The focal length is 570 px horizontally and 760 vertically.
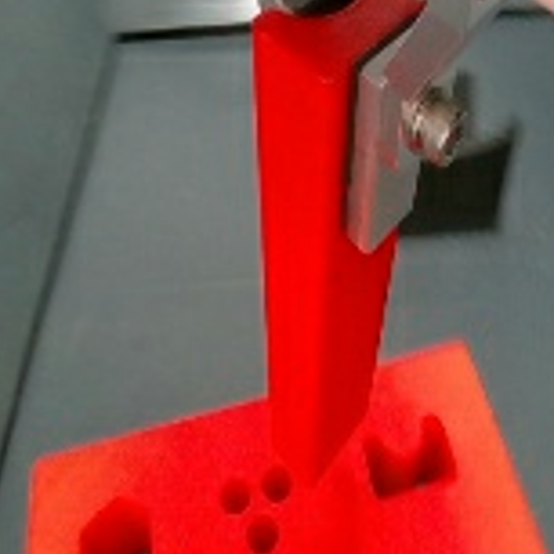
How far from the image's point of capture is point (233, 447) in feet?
0.94

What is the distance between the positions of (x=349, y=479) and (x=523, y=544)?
0.268 ft

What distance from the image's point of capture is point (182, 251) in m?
0.43

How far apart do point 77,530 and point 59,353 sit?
0.456 feet

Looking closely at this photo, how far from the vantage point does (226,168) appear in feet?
1.55

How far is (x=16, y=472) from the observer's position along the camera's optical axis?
1.127 ft

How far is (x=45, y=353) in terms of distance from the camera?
388 mm

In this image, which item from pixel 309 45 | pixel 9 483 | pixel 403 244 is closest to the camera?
pixel 309 45

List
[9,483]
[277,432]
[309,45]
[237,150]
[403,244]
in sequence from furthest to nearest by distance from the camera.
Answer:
[237,150] → [403,244] → [9,483] → [277,432] → [309,45]

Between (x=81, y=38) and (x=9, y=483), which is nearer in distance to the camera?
(x=9, y=483)

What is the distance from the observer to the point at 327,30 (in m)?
0.13

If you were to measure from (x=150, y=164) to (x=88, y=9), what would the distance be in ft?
0.54

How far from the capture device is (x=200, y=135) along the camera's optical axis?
497mm

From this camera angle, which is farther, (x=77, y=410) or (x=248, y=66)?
(x=248, y=66)

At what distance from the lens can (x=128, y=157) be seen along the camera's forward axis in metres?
0.49

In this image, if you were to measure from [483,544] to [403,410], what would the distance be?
0.06 metres

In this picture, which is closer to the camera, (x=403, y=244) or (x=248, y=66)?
(x=403, y=244)

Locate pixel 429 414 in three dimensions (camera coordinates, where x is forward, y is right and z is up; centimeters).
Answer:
(28.6, 7.8, -5.3)

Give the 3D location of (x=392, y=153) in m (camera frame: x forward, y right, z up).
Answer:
(0.127, 0.026, 0.021)

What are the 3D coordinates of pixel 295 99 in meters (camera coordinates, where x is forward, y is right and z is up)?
(0.131, 0.004, 0.031)

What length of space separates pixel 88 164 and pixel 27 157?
0.06 metres

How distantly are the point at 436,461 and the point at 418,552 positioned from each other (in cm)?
5.1

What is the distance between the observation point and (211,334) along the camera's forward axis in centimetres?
38.6
